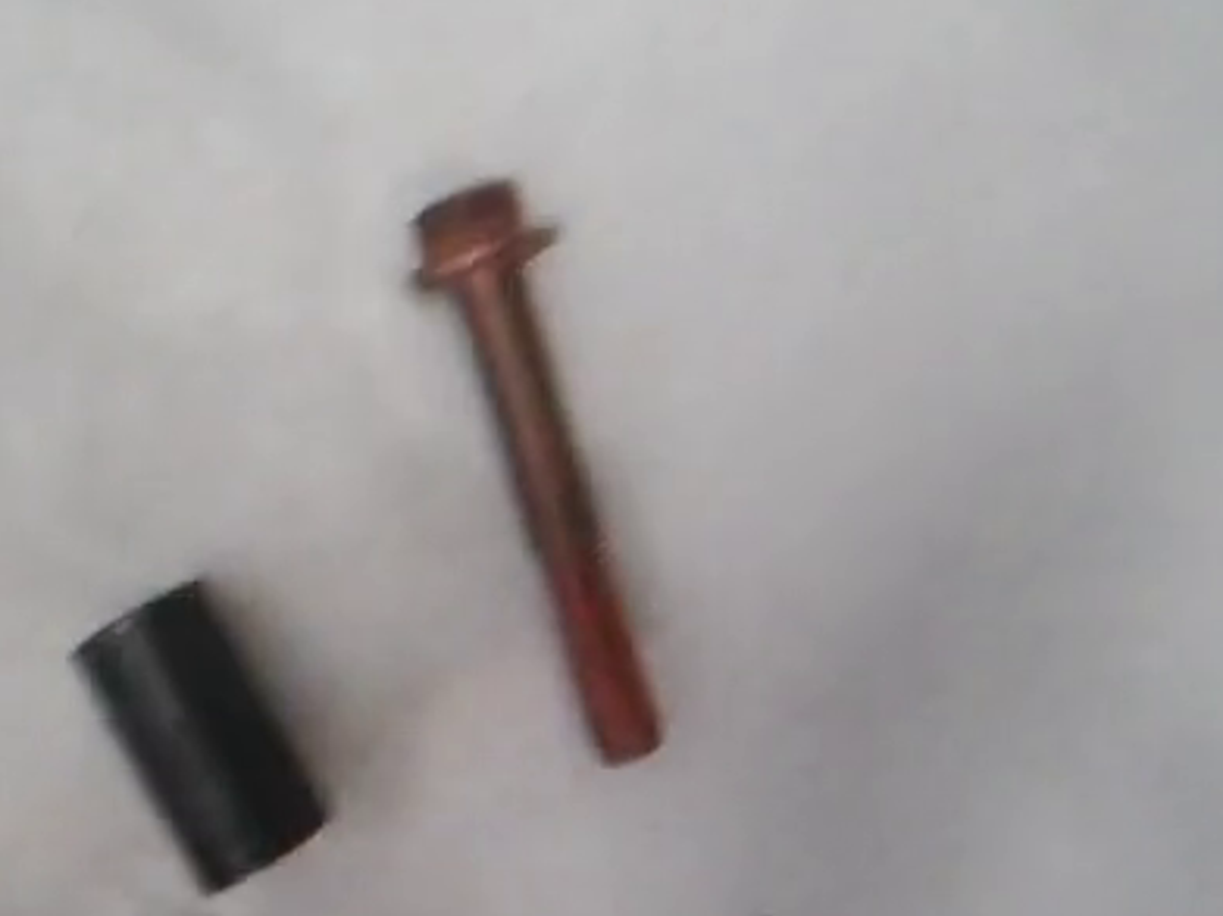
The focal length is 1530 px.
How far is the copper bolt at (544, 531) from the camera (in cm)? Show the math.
True size: about 7.3 cm
Edges: (470, 189), (585, 717)
Apparent size = sqrt((585 - 470)^2 + (717 - 189)^2) = 540 px
Distance from the camera = focal length * true size / apparent size = 1530 * 7.3 / 540 = 20.7 cm
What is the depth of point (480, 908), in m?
0.207
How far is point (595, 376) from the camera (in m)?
0.214
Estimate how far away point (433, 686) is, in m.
0.207
